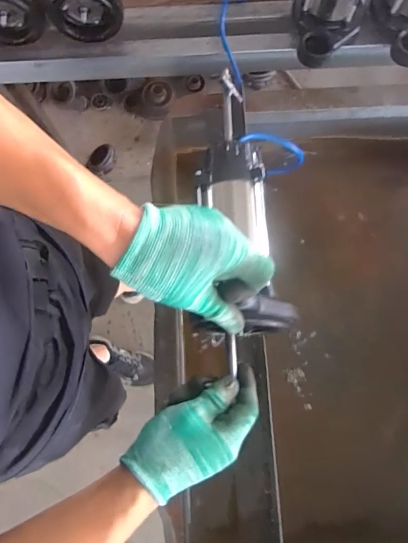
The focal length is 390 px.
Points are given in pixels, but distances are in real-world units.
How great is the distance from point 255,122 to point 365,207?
245 mm

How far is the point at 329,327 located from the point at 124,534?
51.0cm

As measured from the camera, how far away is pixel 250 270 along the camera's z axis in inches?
12.35

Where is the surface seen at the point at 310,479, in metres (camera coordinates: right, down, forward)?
(0.163, 0.322, 0.660)

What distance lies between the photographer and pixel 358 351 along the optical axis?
2.417ft

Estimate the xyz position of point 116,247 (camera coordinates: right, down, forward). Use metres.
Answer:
(-0.069, -0.022, 0.296)

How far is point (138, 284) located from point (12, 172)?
0.413ft

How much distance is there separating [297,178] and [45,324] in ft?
1.698

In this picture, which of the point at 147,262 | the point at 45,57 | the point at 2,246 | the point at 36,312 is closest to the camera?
the point at 147,262

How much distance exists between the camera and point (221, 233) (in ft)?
0.991

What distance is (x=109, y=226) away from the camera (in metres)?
0.288

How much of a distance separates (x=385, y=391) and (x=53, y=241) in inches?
23.71

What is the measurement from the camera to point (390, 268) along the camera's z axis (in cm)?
71.4

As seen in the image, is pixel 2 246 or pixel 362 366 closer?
pixel 2 246

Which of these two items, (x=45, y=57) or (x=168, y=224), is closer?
(x=168, y=224)

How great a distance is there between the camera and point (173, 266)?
0.297 meters

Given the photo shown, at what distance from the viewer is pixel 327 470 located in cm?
66.3

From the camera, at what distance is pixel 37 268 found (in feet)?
1.363

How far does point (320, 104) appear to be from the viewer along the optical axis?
0.638 meters

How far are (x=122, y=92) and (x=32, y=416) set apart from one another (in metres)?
1.316

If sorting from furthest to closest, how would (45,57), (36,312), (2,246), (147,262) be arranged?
1. (45,57)
2. (36,312)
3. (2,246)
4. (147,262)

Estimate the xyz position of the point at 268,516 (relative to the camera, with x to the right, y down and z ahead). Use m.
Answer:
(0.080, 0.314, 0.547)

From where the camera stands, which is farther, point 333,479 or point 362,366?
point 362,366
